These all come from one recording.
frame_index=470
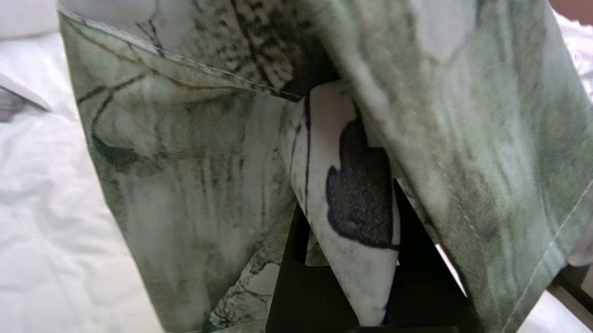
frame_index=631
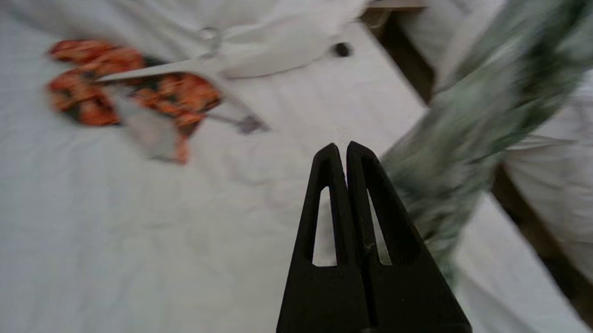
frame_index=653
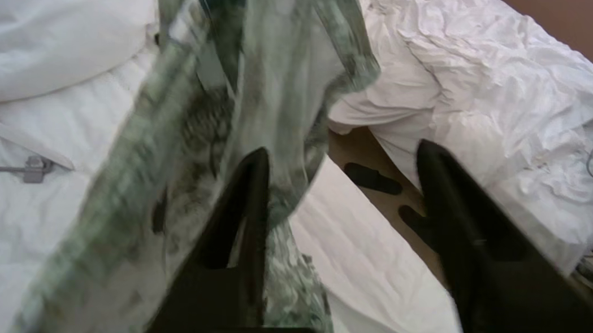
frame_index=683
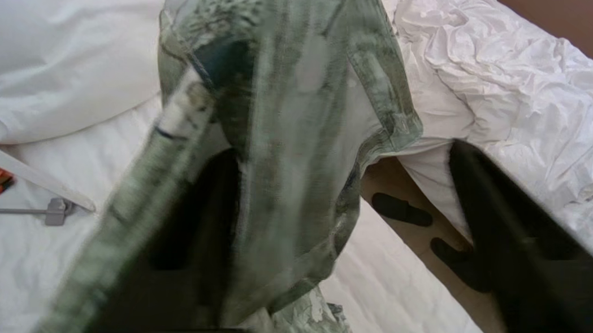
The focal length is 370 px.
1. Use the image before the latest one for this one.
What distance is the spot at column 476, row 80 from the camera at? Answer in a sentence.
It's 1.05m away.
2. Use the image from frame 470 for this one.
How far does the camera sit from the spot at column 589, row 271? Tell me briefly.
Close to 1.40m.
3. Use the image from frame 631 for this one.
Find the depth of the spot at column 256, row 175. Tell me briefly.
About 0.86m from the camera.
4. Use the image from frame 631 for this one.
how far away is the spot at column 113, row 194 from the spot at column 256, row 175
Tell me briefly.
Straight line: 0.31m.
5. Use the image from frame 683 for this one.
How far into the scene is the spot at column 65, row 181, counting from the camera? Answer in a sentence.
It's about 0.72m away.
